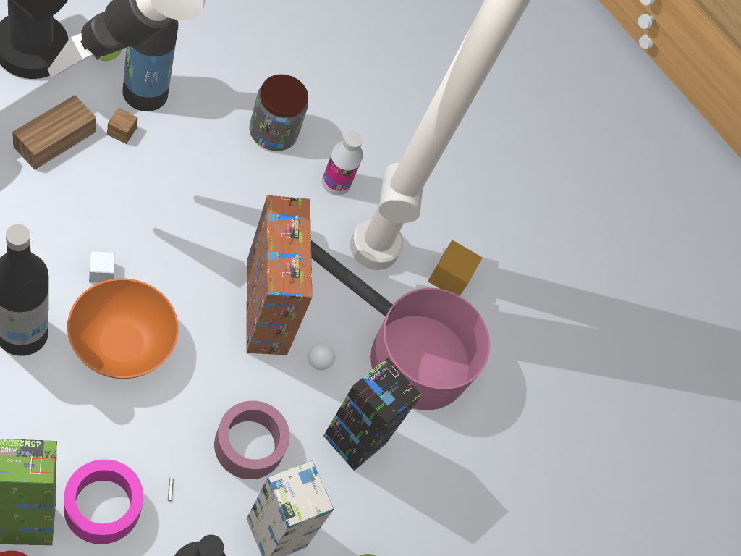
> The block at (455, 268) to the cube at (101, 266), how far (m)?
They're about 0.56m apart.
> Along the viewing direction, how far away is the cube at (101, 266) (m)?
I'd estimate 1.82m.
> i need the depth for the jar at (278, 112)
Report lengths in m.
Approximately 1.93m.
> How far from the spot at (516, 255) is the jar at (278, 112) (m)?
Close to 0.47m.
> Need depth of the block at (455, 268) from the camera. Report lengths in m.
I'd say 1.94m.
